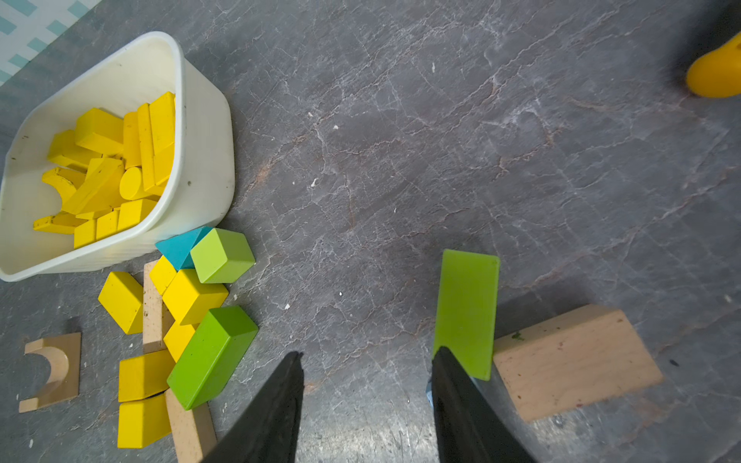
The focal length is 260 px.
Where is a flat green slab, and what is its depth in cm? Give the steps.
Pixel: (467, 312)
Edges: (437, 312), (495, 317)
Size in the image = sqrt((495 - 437)**2 + (317 - 312)**2) = 58 px
True size ~ 2.9 cm
Depth = focal length * true size / size in the image = 260 * 2.9 / 58 = 13.0 cm
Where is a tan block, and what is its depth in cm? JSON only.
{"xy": [574, 360], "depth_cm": 11.9}
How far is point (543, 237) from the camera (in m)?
0.157
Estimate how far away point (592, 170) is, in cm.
15.5
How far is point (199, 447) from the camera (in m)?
0.196
